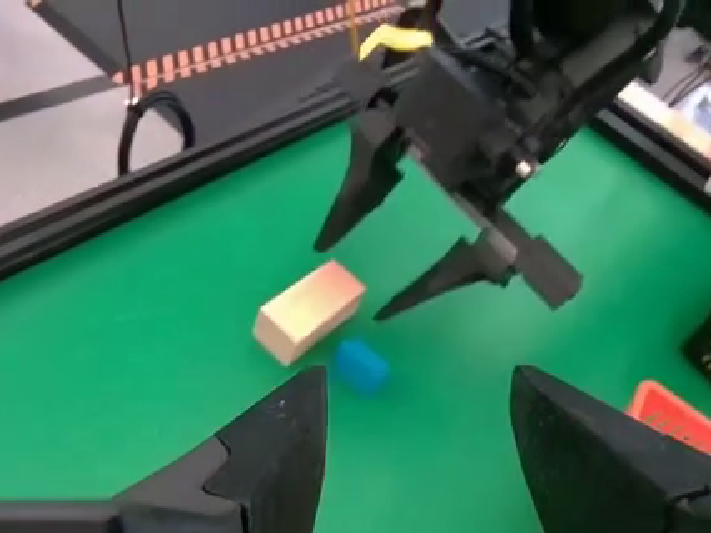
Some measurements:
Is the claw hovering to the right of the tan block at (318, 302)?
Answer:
Yes.
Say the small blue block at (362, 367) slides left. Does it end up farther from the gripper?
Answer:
Yes.
